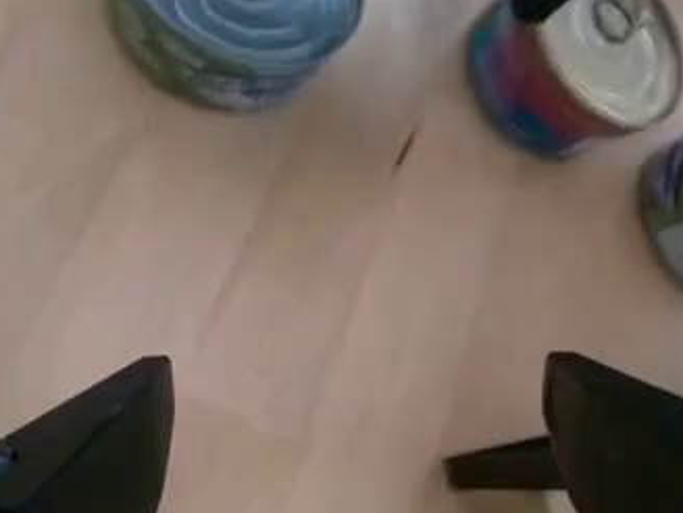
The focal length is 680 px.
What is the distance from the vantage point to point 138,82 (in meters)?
0.221

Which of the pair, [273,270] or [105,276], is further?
[273,270]

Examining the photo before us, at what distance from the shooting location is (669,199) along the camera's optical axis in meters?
0.315

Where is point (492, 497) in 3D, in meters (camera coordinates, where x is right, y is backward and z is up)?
(0.053, -0.244, -0.085)

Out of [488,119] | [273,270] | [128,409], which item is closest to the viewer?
[128,409]

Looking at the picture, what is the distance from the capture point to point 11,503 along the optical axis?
5.9cm

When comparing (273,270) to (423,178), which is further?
(423,178)

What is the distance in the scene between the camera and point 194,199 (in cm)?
21.9

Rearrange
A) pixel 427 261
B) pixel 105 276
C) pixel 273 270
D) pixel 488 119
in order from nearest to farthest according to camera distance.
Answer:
pixel 105 276 → pixel 273 270 → pixel 427 261 → pixel 488 119

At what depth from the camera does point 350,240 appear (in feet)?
0.802

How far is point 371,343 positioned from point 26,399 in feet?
0.371

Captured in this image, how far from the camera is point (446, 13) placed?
0.300m

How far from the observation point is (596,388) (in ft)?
0.306

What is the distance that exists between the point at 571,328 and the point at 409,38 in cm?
13.6

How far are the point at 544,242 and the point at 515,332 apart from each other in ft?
0.145

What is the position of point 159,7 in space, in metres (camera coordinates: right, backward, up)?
(-0.055, -0.203, 0.075)

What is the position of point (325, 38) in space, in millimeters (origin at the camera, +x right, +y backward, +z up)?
(-6, -230, 73)

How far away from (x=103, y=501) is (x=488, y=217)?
0.226 m

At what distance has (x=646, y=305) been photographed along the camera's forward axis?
0.311 meters

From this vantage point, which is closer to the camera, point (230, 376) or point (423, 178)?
point (230, 376)

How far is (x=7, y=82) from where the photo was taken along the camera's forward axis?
19.9cm

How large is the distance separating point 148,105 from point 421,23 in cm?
12.9

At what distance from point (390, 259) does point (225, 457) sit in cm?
9.3
